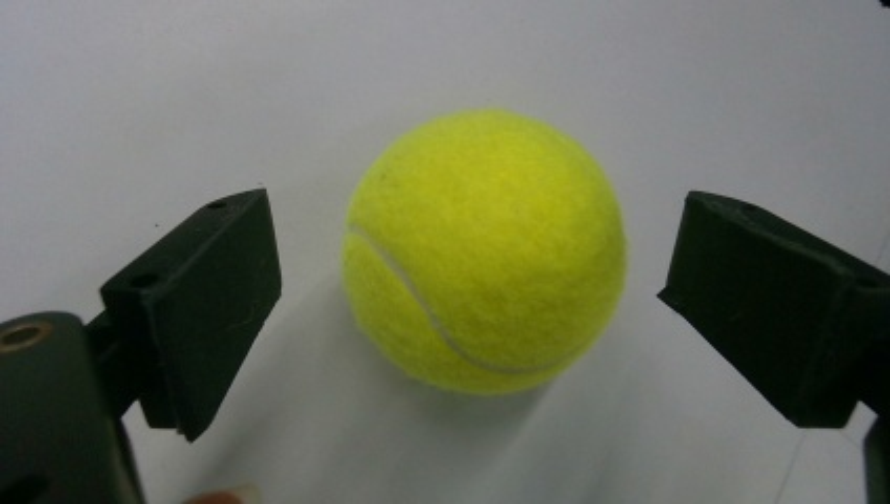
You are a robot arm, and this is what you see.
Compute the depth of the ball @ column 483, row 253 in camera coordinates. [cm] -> 7.9
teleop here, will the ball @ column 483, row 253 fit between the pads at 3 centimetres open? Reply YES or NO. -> NO
